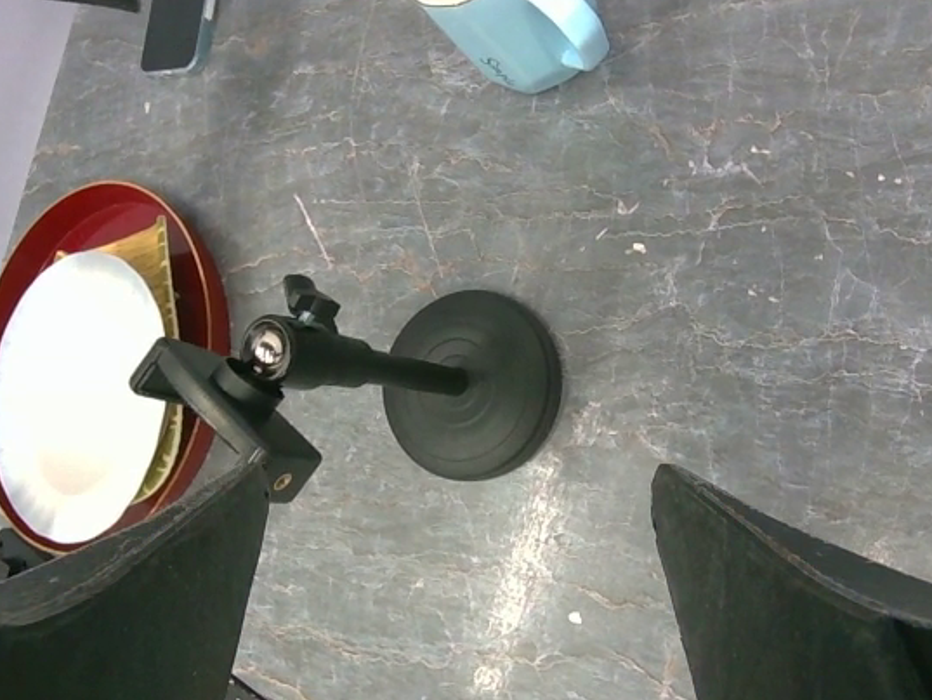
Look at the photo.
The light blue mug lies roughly 26 centimetres from the fingertips.
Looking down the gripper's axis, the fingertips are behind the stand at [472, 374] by 18 centimetres.
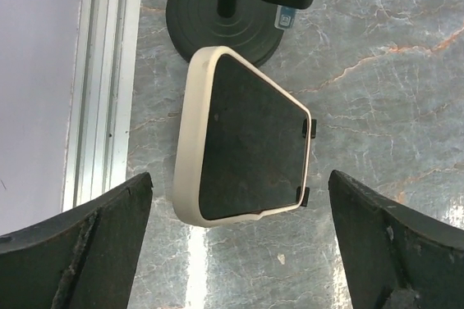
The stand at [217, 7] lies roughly 19 centimetres from the fingertips.
